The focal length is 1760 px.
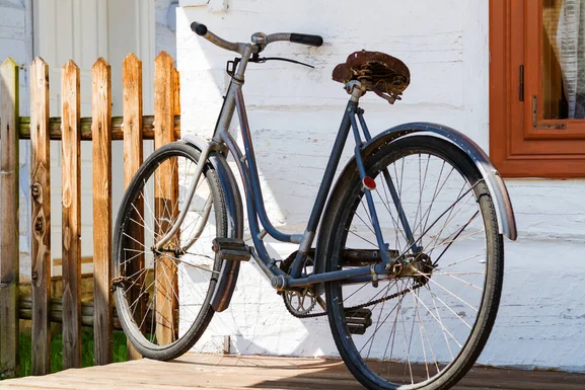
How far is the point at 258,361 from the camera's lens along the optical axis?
7.50 meters

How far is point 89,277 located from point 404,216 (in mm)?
7845

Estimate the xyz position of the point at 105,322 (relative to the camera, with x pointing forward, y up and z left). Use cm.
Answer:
(852, -62, 90)

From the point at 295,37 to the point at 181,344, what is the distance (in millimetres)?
1325

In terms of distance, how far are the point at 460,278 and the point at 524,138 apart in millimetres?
632

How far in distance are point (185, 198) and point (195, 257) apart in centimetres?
50

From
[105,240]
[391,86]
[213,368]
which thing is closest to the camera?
[391,86]

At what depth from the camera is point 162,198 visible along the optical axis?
26.9 ft

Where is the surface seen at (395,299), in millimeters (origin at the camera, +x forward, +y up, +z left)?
(7339, -436, -432)

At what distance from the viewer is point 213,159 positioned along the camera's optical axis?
7116 mm

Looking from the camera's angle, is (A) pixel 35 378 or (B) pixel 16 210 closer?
(A) pixel 35 378

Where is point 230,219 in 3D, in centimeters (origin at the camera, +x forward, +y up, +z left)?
(687, -10, 24)

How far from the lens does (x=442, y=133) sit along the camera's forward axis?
5523 mm

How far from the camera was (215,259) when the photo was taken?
22.9ft

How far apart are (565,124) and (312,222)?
139 cm

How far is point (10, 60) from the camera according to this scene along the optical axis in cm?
920

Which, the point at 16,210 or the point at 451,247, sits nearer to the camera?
the point at 451,247

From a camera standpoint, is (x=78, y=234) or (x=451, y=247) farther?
(x=78, y=234)

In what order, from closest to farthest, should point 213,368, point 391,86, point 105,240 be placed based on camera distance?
point 391,86 → point 213,368 → point 105,240

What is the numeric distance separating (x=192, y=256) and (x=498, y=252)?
2914mm

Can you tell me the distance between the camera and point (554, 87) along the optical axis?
7.30 meters

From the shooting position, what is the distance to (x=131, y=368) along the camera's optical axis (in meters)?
7.12

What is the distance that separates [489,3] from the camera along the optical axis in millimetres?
7277
